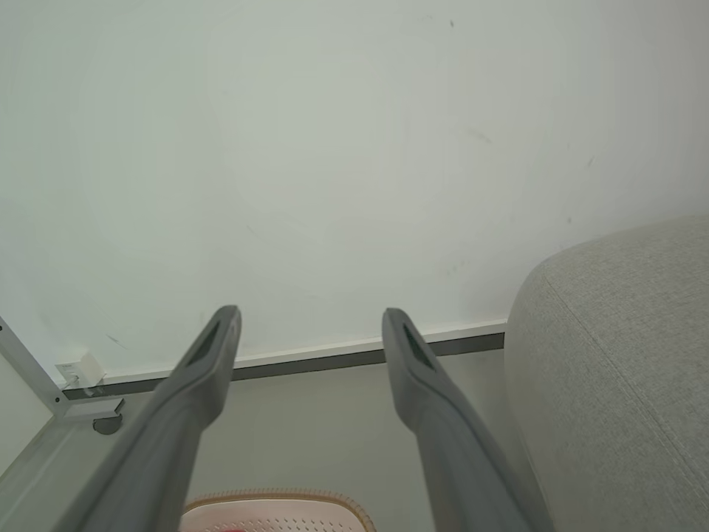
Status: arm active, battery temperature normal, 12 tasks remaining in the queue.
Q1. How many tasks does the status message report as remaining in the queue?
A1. 12 tasks

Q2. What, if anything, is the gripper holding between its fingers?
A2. The gripper is not holding anything.

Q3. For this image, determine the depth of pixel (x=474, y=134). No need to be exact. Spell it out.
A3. fifty-nine centimetres

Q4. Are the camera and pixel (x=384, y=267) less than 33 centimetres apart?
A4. no

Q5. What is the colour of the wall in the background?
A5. The wall is white.

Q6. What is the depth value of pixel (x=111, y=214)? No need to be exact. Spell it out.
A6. sixty-nine centimetres

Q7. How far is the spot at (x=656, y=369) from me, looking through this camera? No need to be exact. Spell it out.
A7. twenty-seven centimetres

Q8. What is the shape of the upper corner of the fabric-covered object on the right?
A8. Rounded

